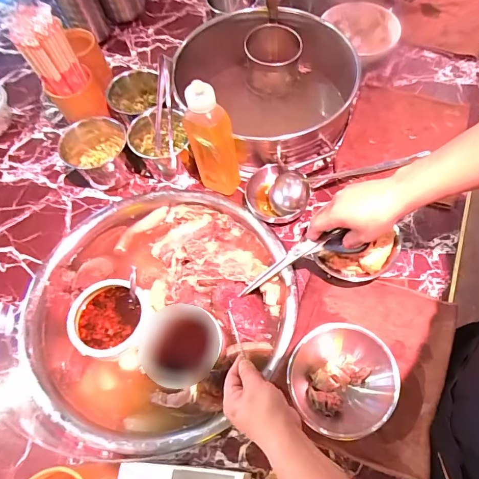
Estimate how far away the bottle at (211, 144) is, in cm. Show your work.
Edges: (193, 80), (230, 195)
Actual size ≈ 20.2 cm
Size in the image = √((230 − 193)² + (195 − 80)²) = 121 px
Focal length ≈ 370 px
Depth = focal length × actual size / size in the image = 370 × 20.2 / 121 = 61.8 cm
